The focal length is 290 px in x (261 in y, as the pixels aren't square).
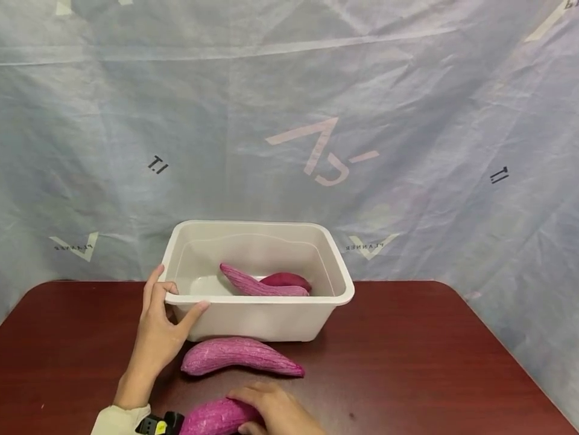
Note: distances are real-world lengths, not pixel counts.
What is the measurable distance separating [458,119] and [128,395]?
658mm

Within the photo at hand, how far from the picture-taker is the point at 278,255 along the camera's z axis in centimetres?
66.2

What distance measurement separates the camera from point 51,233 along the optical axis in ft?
1.651

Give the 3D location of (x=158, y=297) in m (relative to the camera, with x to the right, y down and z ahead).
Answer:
(-0.193, 0.131, 0.400)

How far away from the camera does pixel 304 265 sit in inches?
26.91

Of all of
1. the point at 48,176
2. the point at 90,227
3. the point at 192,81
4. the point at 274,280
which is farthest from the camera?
the point at 274,280

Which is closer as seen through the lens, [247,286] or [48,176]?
[48,176]

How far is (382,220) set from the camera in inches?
25.12

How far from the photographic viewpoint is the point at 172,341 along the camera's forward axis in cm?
37.2

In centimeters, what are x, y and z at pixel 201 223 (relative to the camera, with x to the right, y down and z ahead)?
(-18.1, 1.5, 56.9)

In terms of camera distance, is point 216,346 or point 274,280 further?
point 274,280

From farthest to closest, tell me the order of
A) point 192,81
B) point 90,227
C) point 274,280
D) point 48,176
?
1. point 274,280
2. point 90,227
3. point 48,176
4. point 192,81

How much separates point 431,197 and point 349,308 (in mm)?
315

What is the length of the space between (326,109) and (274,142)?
9.4 cm

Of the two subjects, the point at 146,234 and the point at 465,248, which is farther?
the point at 465,248

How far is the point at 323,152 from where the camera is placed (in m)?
0.491

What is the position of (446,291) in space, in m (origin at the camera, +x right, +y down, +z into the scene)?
(0.386, 0.205, 0.767)

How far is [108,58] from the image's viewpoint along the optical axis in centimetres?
35.6

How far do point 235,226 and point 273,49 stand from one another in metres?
0.352

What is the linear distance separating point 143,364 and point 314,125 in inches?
17.64

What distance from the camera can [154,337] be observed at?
0.366m

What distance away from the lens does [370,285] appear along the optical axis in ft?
2.478

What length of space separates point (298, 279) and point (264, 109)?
401 mm
